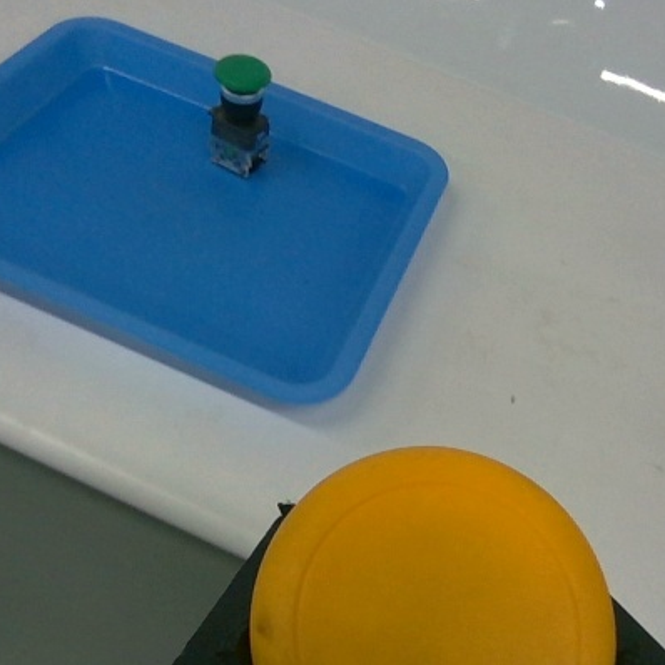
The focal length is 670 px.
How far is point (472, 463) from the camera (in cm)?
7.3
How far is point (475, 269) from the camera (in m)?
0.48
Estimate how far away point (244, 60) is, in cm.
43.6
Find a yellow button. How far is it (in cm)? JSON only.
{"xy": [435, 620], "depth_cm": 6.5}
